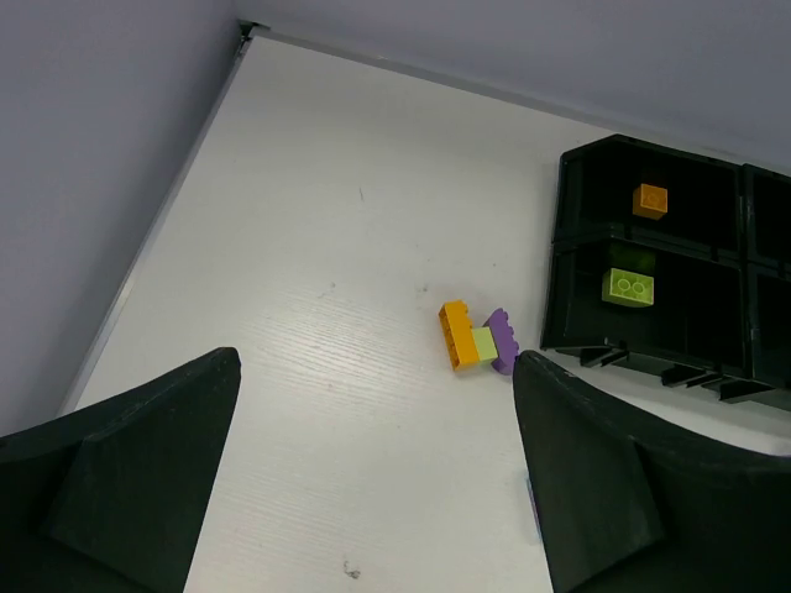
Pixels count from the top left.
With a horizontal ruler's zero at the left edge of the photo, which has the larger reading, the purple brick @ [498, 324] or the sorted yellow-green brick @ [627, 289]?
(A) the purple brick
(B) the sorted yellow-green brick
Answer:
(B)
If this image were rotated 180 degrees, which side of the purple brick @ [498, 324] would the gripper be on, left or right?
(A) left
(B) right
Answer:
(B)
